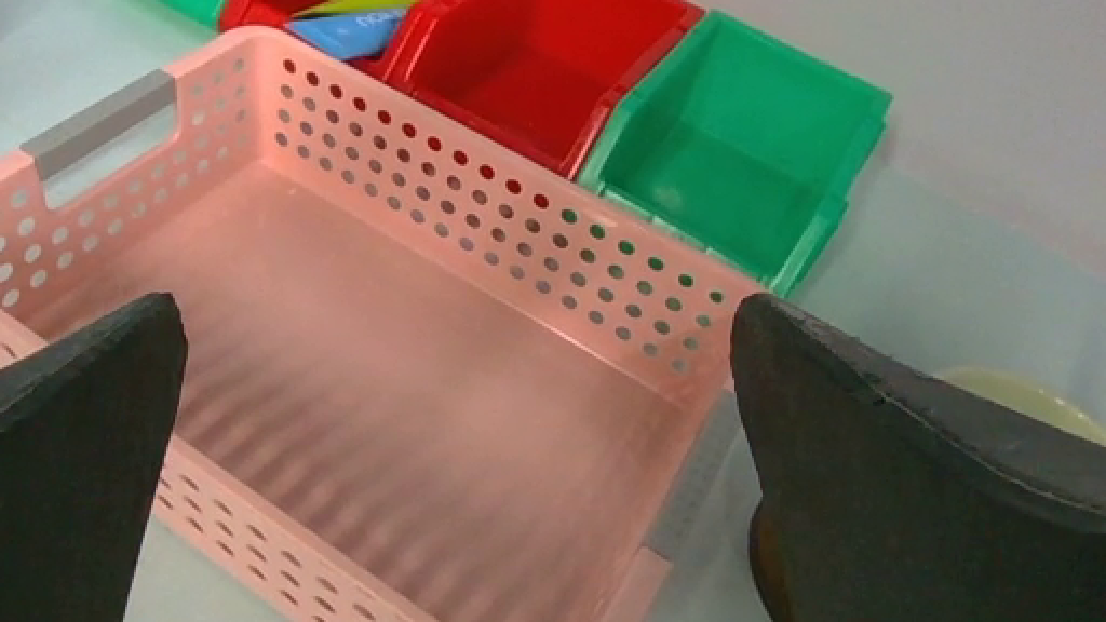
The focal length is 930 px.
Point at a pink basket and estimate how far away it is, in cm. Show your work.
Location: (459, 424)
Edge pixels: (206, 551), (439, 115)
Span in the image = √((439 - 206)² + (551 - 115)²) = 494 px
True span ≈ 21.7 cm
Depth = focal length × true span / span in the image = 930 × 21.7 / 494 = 40.9 cm
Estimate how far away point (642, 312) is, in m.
0.432
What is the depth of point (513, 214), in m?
0.444
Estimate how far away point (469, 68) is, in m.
0.587
